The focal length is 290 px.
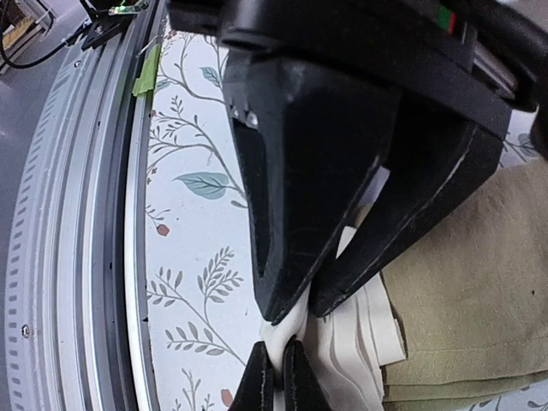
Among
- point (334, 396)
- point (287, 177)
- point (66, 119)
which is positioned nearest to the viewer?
point (287, 177)

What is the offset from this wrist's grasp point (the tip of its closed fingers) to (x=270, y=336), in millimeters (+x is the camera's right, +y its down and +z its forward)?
(-3, -7, -2)

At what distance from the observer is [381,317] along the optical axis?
0.097 m

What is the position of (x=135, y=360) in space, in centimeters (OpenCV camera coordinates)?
(-7.9, 8.9, 13.6)

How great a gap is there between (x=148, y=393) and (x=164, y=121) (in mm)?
161

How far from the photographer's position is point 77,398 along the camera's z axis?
0.120 m

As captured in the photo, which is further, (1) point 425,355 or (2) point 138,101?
(2) point 138,101

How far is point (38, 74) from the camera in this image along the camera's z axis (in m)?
0.310

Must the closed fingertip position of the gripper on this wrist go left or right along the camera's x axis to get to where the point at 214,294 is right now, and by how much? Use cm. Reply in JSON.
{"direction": "left", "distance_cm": 2.8}

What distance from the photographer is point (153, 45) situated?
0.774 ft

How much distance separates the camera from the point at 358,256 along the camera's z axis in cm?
7.8

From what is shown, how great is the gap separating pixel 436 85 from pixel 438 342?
0.091m

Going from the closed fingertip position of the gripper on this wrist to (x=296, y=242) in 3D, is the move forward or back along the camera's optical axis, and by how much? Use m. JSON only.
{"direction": "back", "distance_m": 0.032}

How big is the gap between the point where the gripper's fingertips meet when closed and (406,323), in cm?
4.8

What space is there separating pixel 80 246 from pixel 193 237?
0.089 metres

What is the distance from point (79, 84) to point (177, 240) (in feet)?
0.756

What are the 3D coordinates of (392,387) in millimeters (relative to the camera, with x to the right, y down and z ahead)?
(43, 68, 88)

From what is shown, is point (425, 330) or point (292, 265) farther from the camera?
point (425, 330)

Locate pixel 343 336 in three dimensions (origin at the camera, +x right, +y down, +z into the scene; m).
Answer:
(0.025, 0.048, 0.096)

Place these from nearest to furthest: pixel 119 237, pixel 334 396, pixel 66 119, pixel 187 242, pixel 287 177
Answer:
pixel 287 177 → pixel 334 396 → pixel 187 242 → pixel 119 237 → pixel 66 119

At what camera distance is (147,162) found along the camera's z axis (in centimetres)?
17.8

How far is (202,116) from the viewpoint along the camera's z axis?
0.540 ft

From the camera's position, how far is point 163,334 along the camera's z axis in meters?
0.123

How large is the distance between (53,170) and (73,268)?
0.098 metres

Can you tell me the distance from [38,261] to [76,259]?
0.050 metres

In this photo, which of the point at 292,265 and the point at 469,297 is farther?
the point at 469,297

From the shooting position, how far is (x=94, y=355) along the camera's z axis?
128mm
